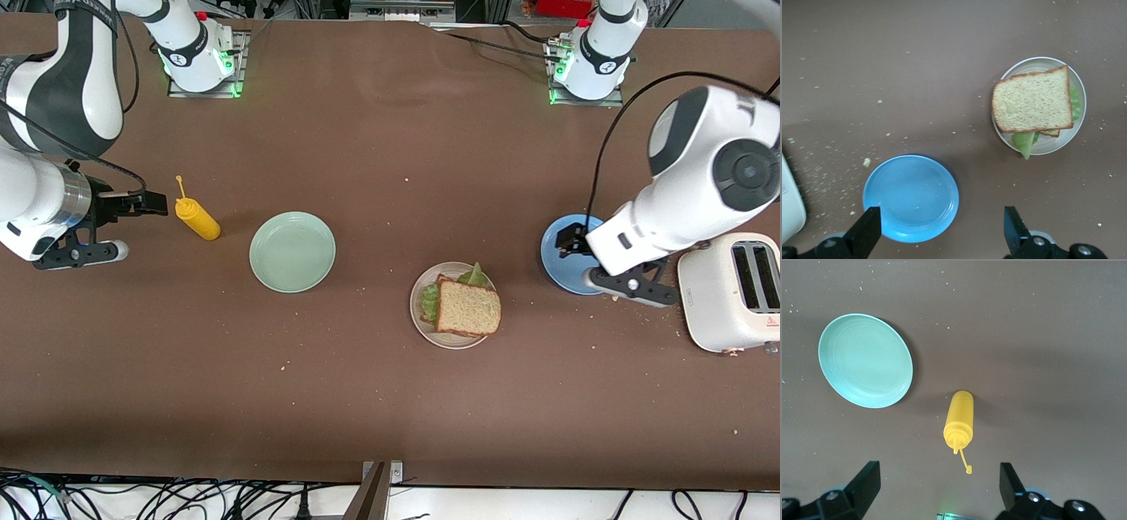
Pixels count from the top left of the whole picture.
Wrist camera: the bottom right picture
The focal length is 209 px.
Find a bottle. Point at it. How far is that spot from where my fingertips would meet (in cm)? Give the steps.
Where the fingertips would meet: at (942, 467), depth ~ 16.4 cm
Bottle: at (959, 419), depth ~ 33.9 cm
Forward = object depth - fingertip depth = 33.9 - 16.4 = 17.5 cm
Right of the fingertips ~ 1.7 cm
Down from the fingertips ~ -1.4 cm
Straight-line distance = sqrt(forward**2 + right**2 + down**2) = sqrt(17.5**2 + 1.7**2 + (-1.4)**2) = 17.6 cm
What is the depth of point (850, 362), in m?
0.45
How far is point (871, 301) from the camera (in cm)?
40.1
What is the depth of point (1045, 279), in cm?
35.7
